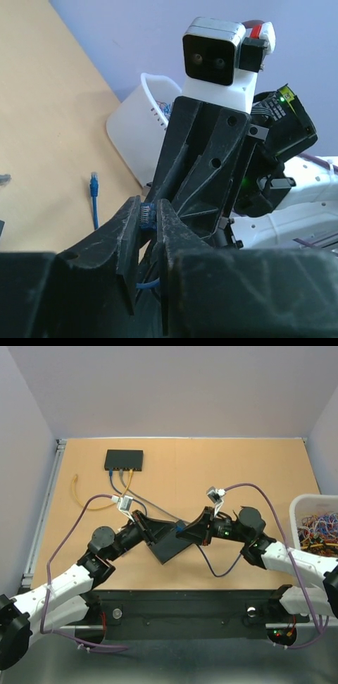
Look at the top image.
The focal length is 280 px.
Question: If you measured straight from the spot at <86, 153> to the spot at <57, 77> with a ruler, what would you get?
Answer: 0.194 meters.

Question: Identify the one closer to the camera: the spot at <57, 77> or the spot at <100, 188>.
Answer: The spot at <100, 188>.

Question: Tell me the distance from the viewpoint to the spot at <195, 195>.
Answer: 0.195 meters.

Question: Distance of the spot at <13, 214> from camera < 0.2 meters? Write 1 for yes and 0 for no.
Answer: 0

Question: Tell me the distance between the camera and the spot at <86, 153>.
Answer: 0.525 meters.

